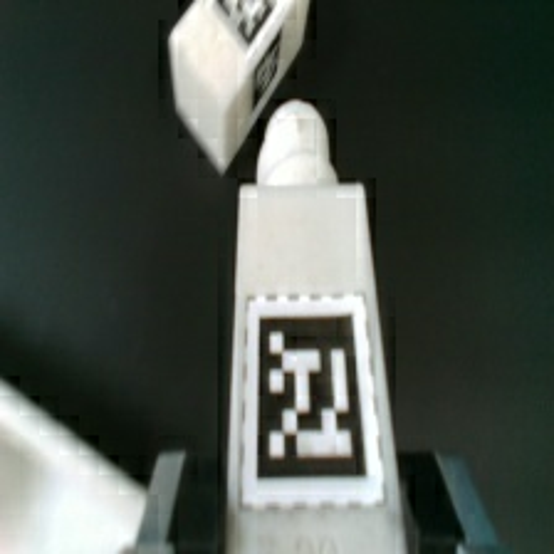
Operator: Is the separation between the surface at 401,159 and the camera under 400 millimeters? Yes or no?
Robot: Yes.
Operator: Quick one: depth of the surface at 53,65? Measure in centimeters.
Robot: 18.6 centimeters.
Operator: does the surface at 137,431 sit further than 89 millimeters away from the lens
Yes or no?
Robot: Yes.
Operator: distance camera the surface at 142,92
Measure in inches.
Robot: 7.5 inches.
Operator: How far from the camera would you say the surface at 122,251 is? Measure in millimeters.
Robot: 173 millimeters.
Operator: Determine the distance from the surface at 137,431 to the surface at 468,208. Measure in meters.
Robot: 0.174 meters.
